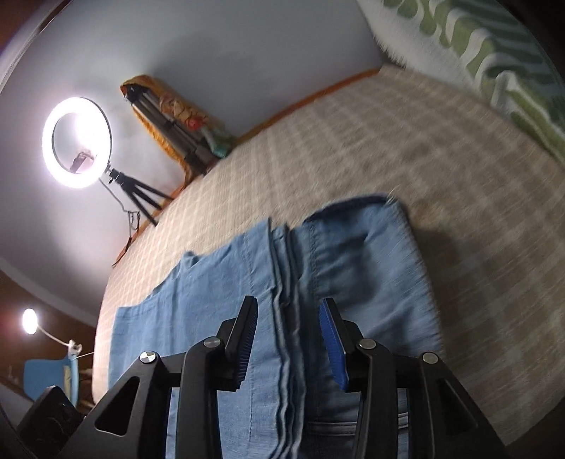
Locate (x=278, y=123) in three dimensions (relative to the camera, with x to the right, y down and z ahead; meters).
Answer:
(-0.011, -0.238, 0.379)

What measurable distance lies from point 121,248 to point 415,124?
38.59 inches

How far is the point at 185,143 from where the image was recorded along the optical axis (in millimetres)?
427

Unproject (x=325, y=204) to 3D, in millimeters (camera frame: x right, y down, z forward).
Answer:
(36, -35, 186)

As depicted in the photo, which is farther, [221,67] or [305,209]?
[221,67]

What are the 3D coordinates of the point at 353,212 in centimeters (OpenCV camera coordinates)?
(5.5, -2.7, 16.8)

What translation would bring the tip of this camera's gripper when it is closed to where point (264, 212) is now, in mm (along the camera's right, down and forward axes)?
(-23, -73, 112)

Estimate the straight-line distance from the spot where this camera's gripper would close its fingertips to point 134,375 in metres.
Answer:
0.094

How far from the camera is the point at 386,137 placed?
186 millimetres

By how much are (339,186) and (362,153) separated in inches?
1.85

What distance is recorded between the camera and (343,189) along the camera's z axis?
0.187 m

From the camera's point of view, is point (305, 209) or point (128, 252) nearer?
point (305, 209)

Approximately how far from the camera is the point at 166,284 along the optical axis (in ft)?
0.993

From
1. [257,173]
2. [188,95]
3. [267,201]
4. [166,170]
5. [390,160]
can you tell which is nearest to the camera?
[390,160]

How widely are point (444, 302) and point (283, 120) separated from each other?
403mm

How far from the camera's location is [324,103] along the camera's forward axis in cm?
32.0

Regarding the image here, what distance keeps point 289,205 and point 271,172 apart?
8.7cm

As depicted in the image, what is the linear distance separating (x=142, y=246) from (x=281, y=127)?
46.3 centimetres

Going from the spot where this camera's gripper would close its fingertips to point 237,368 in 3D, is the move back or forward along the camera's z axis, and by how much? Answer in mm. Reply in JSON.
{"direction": "back", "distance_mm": 60}

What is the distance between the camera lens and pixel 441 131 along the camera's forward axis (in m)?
0.146

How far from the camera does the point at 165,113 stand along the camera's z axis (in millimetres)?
365

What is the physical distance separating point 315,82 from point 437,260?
492 mm

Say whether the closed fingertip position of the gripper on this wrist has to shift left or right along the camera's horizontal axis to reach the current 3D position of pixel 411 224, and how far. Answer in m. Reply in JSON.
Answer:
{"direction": "right", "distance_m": 0.085}

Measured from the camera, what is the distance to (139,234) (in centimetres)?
59.9

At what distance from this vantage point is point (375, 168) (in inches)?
6.92

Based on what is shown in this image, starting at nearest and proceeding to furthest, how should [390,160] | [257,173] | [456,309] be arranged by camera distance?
[456,309] < [390,160] < [257,173]

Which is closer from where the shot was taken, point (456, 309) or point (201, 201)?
point (456, 309)
